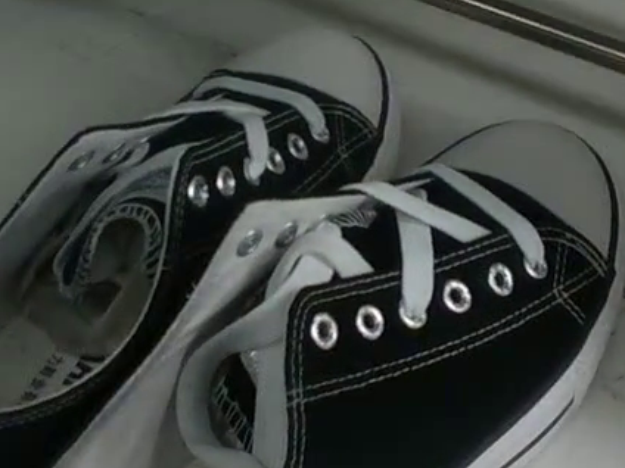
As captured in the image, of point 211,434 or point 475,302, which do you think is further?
point 475,302

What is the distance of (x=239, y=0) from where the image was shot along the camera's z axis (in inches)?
24.89

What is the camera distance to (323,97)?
478 millimetres

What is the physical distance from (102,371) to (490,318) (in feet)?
0.401

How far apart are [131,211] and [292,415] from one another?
7.5 cm

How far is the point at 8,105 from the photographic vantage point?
0.562m

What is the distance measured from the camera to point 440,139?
0.555m

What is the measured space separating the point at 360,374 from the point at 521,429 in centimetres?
6.3

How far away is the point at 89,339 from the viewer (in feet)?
1.284

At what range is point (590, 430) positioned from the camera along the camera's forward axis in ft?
1.436

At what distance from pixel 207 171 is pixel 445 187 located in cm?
8.3

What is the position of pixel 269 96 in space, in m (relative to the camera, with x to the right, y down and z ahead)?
(-0.015, -0.048, 0.465)

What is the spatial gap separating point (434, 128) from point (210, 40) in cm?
11.5

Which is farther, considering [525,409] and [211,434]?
[525,409]

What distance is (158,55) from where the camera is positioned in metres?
0.594

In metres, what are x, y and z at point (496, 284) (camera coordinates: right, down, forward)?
(0.056, 0.016, 0.412)

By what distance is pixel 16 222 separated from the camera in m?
0.390

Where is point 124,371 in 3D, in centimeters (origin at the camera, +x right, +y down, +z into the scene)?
(-5.1, 3.7, 36.0)

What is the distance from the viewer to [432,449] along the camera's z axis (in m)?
0.380

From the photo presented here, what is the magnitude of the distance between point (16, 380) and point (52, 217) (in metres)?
0.050
